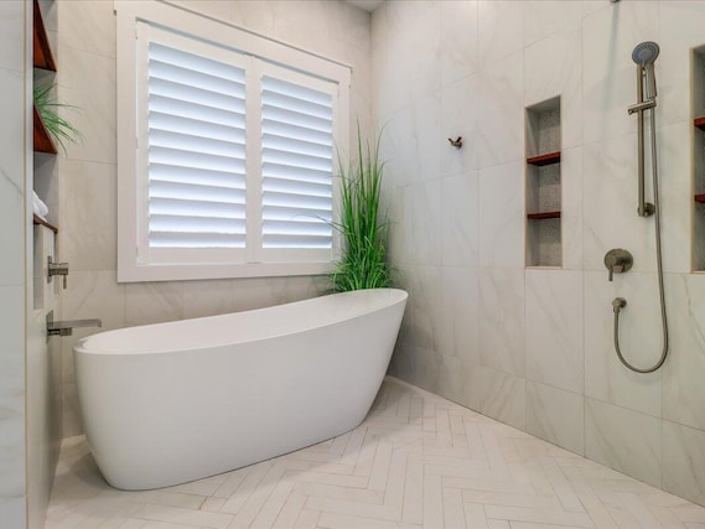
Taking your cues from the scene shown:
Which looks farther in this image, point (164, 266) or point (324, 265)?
point (324, 265)

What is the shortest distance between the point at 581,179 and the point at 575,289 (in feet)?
1.68

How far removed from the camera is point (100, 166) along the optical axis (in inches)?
84.8

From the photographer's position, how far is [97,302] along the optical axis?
2.15 m

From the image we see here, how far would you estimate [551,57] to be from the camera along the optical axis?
6.10 feet

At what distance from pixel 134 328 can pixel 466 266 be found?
1.86m

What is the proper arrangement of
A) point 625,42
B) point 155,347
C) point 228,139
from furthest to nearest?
point 228,139 > point 155,347 > point 625,42

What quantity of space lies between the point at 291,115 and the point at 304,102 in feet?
0.50

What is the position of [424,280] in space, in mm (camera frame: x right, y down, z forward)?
(507, 114, 2701)

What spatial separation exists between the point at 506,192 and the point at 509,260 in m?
0.38

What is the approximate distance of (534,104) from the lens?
6.39ft

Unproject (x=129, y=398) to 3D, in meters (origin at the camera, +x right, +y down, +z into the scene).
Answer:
(-0.82, 0.49, 1.45)

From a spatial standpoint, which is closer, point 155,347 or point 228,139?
point 155,347

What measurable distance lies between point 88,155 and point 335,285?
1680 mm

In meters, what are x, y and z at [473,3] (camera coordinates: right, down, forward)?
(0.73, -1.56, 2.29)

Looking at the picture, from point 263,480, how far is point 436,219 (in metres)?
1.80

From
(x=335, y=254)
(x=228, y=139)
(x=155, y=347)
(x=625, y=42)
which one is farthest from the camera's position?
(x=335, y=254)

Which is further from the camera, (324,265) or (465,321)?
(324,265)

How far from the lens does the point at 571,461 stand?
1.74m

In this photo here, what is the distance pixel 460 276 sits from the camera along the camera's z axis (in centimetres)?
241

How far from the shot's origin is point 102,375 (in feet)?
4.69

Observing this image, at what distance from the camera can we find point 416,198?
2.75 metres

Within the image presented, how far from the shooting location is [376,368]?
2.10 m
